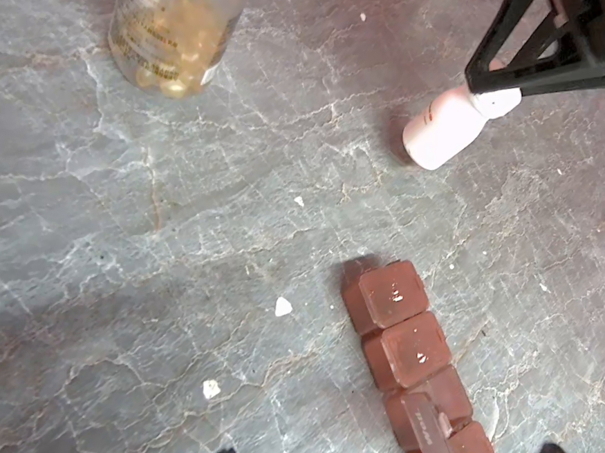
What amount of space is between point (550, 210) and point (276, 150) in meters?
0.26

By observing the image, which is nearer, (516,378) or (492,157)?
(516,378)

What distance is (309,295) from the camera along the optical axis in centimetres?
24.9

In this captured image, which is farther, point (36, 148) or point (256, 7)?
point (256, 7)

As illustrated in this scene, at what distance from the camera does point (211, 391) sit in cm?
21.2

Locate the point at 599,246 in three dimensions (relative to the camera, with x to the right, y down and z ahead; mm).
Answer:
(279, 18, 398)

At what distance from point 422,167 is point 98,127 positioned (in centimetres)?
20.2

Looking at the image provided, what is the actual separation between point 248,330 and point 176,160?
87 mm

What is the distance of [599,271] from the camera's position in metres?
0.38

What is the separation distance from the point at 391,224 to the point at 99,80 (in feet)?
0.57

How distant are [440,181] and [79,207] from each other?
0.23 metres

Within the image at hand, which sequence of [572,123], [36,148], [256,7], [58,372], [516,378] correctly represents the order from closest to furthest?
[58,372]
[36,148]
[516,378]
[256,7]
[572,123]

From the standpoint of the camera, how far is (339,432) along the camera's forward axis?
22.6 centimetres

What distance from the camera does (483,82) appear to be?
23.7 cm

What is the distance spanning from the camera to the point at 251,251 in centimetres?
24.5

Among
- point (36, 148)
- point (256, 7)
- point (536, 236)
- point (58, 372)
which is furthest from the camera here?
point (536, 236)

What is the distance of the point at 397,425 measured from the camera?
23.1 centimetres

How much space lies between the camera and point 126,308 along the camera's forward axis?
0.693ft

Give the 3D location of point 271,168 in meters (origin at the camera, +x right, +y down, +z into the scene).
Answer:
(-0.015, -0.031, 0.271)

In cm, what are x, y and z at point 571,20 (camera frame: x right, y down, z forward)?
(11.3, -8.1, 17.6)

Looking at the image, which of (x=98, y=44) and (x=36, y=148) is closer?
(x=36, y=148)

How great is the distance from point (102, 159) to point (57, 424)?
0.10m

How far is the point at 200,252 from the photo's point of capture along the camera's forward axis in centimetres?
23.4
